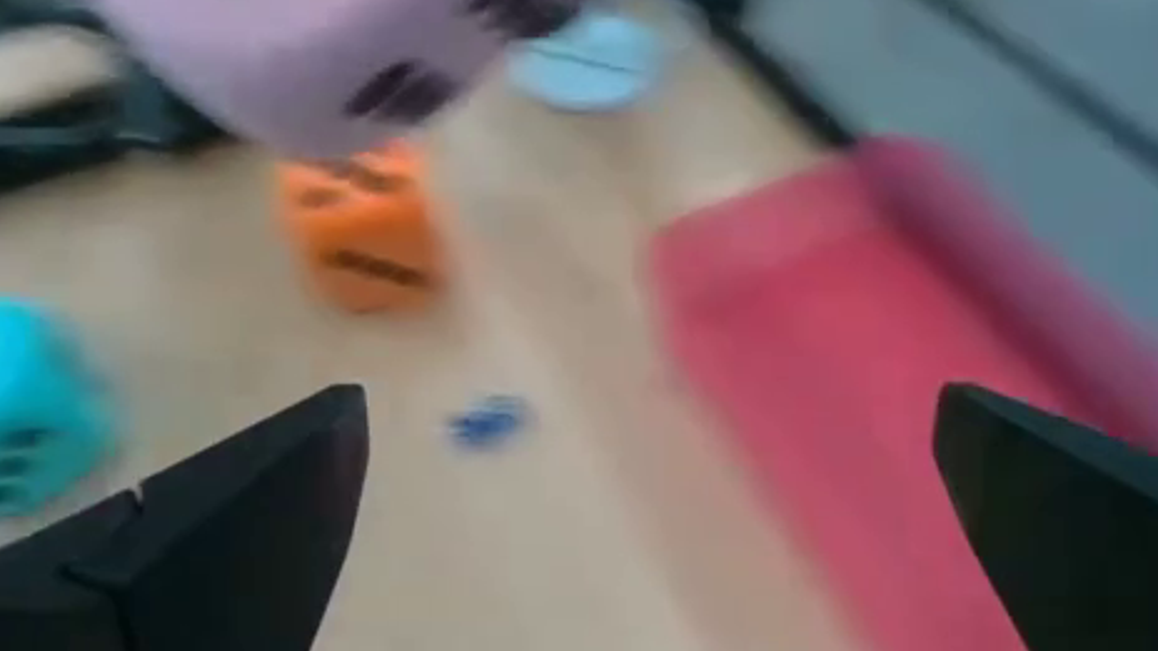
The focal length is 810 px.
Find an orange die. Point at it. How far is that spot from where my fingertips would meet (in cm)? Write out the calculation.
Where the fingertips would meet: at (663, 422), depth ≈ 10.9 cm
Orange die: at (353, 203), depth ≈ 43.0 cm
Forward = object depth - fingertip depth = 43.0 - 10.9 = 32.1 cm
Right of the fingertips ≈ -13.4 cm
Down from the fingertips ≈ -6.1 cm
Total distance = √(forward² + right² + down²) = √(32.1² + (-13.4)² + (-6.1)²) = 35.3 cm
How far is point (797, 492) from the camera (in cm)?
41.1
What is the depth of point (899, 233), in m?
0.507
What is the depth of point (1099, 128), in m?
1.739
